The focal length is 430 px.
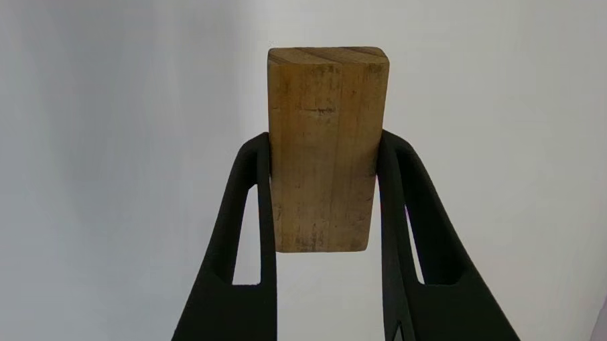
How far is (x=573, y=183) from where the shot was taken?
1.427 ft

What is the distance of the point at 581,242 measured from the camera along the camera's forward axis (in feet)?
1.537

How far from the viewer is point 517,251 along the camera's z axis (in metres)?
0.451

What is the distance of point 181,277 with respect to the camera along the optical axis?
1.176 ft

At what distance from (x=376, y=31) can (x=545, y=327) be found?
40.0cm

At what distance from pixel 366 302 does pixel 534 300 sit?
200mm

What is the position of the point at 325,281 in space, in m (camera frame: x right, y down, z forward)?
(0.020, 0.102, 0.401)

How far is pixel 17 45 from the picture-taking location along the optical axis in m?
0.266

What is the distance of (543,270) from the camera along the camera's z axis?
0.470 m

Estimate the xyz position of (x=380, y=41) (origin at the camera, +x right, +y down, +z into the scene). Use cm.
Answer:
(5.8, -9.8, 33.1)

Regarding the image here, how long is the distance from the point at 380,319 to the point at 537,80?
264 millimetres

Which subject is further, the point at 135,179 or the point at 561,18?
the point at 561,18

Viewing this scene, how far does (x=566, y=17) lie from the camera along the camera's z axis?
14.41 inches

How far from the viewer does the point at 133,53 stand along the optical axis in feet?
0.942

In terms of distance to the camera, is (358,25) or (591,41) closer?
(358,25)

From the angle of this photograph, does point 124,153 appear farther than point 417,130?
No
